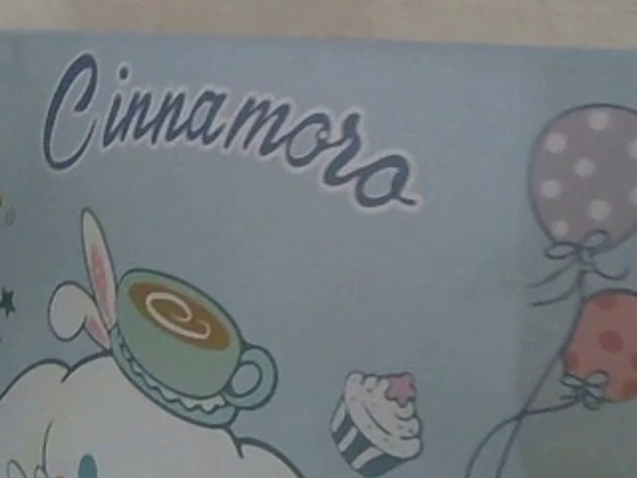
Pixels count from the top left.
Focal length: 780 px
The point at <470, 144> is 0.075 meters above the tabletop.
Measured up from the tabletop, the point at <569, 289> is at 0.074 meters.
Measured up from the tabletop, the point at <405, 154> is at 0.075 meters.
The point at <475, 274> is 0.075 meters above the tabletop.
